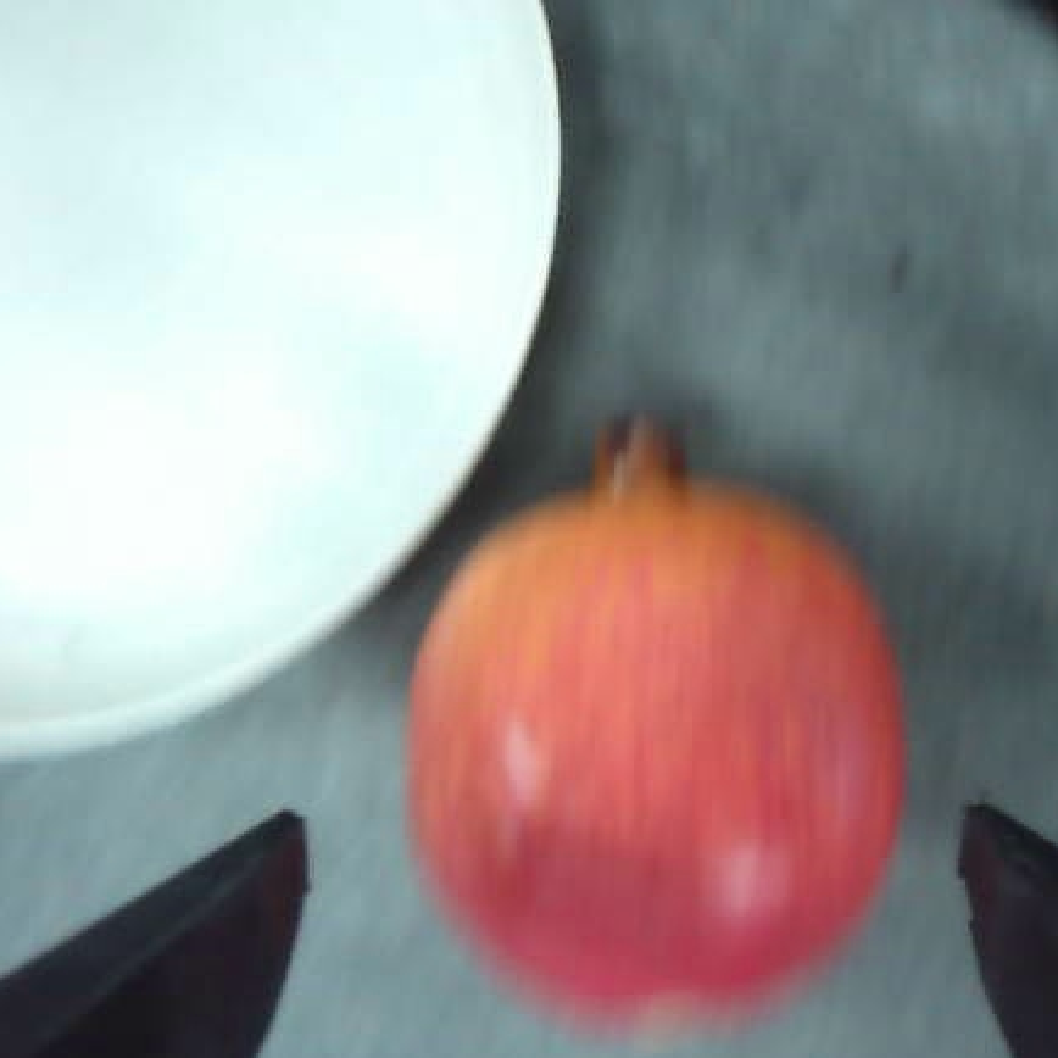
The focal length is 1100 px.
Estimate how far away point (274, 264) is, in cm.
22.1
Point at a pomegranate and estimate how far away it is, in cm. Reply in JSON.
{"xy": [654, 705], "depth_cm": 13.9}
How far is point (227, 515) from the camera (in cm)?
21.7
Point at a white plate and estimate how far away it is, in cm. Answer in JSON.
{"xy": [193, 266], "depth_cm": 22.2}
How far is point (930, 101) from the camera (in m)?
0.214
